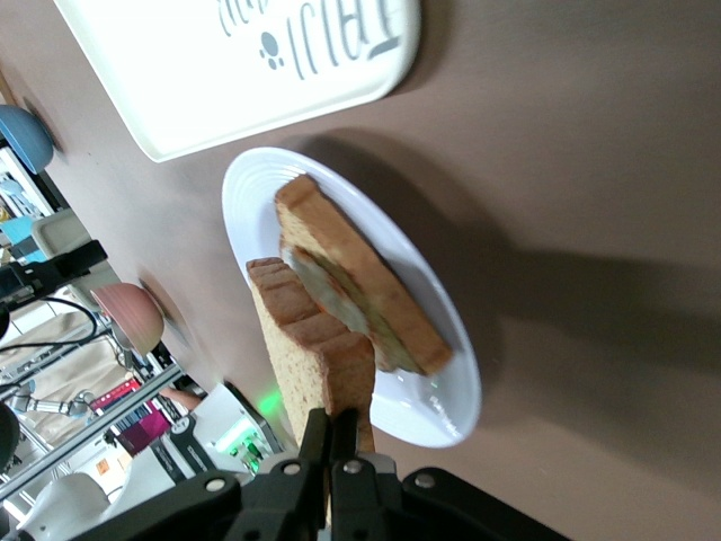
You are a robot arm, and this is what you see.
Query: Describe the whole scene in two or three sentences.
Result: A black gripper reaches toward a piece of thick bread at the edge of a white oval plate, which also holds another piece of bread with filling. A white tray with lettering and a paw print sits nearby, along with a blue bowl and a pink bowl. Robotic equipment, cables and a metal rail are visible in the cluttered background.
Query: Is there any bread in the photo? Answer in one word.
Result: Yes
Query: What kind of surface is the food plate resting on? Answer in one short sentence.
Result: It rests on a plain, brownish-grey tabletop.
Query: Farther one, the surface at (x=425, y=248) or the surface at (x=44, y=491)?
Result: surface at (x=44, y=491)
Query: what is distance of the surface at (x=469, y=513) to the camera
Measure in cm. Round it.
Result: 10
Query: Pick the nearer of the point @ (x=329, y=292) and the surface at (x=527, y=195).
Result: surface at (x=527, y=195)
Query: For the surface at (x=522, y=127) and the surface at (x=258, y=330), whose distance to the camera is larger?
Result: surface at (x=258, y=330)
